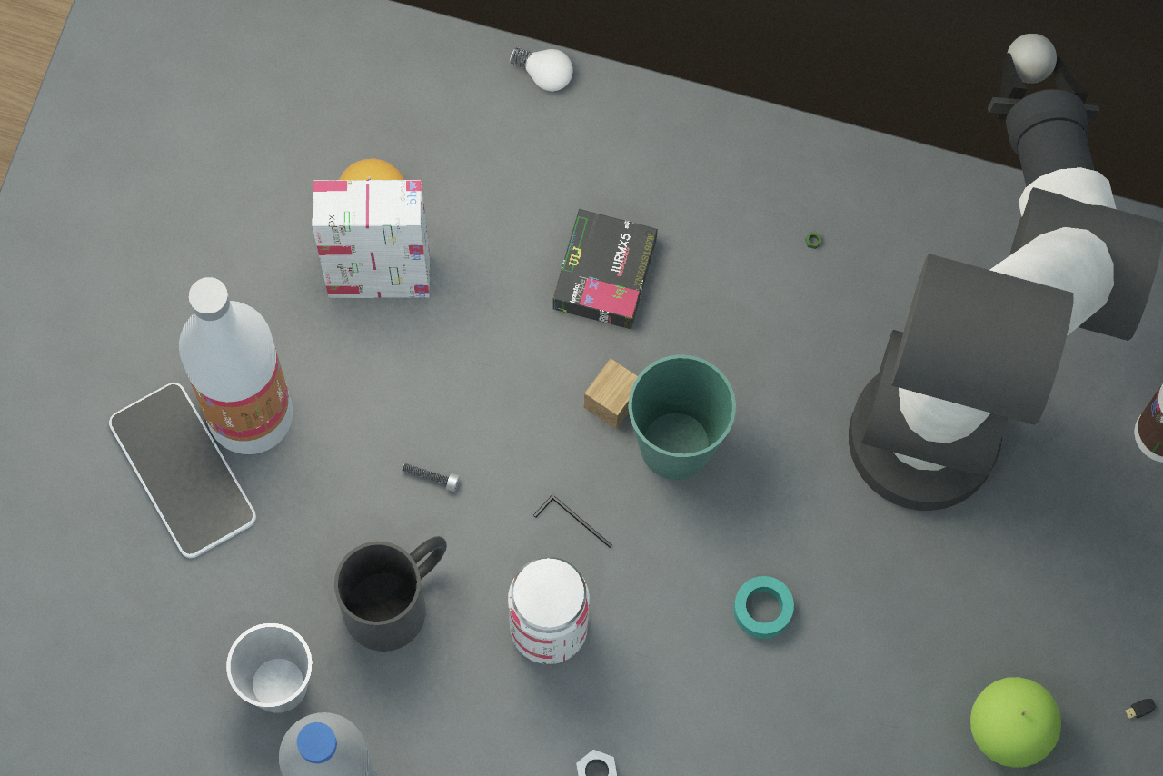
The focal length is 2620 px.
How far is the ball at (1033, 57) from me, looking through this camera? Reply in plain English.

The depth is 2.24 m.

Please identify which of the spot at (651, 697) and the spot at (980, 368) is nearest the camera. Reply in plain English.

The spot at (980, 368).

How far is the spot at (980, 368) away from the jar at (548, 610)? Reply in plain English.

That's roughly 0.45 m.

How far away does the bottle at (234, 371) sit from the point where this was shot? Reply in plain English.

Its depth is about 2.12 m.

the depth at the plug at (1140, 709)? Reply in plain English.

It's 2.24 m away.

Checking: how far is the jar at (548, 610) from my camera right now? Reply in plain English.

Close to 2.14 m.

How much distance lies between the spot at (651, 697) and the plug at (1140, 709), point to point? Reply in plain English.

approx 0.42 m

